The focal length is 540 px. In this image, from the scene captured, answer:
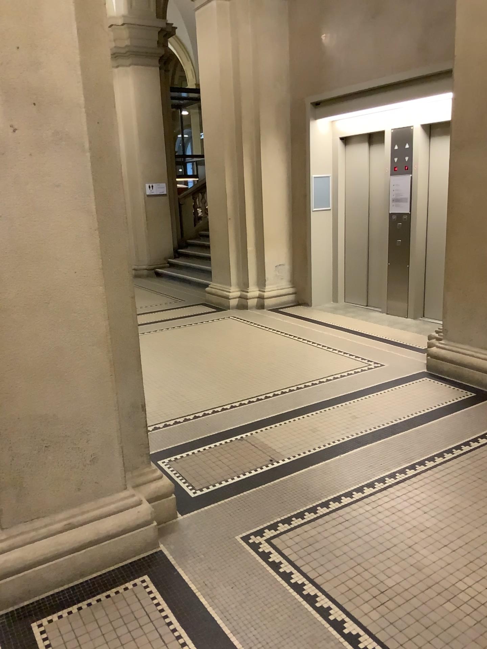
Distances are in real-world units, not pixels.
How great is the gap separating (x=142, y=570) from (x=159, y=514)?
0.30 metres

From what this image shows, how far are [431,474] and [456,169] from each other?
248 cm

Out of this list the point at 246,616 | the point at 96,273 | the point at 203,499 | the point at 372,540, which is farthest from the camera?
the point at 203,499

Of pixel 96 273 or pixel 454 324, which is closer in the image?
pixel 96 273

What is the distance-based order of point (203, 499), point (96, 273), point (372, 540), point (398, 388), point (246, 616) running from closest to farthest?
point (246, 616)
point (96, 273)
point (372, 540)
point (203, 499)
point (398, 388)

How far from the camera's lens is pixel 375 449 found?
10.9 ft

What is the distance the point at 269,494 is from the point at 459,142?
307cm

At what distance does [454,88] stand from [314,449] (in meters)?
3.02

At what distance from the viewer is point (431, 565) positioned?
7.48ft

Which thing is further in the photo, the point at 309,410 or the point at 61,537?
the point at 309,410

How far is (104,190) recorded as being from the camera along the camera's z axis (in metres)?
2.31

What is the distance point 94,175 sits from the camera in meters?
2.27

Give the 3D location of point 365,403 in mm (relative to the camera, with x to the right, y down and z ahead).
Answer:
(916, 640, 4023)

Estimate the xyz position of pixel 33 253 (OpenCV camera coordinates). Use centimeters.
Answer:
(-80, -25, 207)

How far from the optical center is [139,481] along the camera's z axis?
2645mm

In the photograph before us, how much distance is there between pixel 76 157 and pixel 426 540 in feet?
7.37

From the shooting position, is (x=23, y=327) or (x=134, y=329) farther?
(x=134, y=329)

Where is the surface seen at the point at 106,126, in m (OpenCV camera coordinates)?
(-0.58, -0.82, 2.31)

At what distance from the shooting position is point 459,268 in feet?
14.2

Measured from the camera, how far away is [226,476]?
3080mm

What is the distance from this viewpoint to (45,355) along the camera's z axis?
7.14ft

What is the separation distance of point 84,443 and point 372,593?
1.34 m

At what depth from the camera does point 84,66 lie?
2.20 m
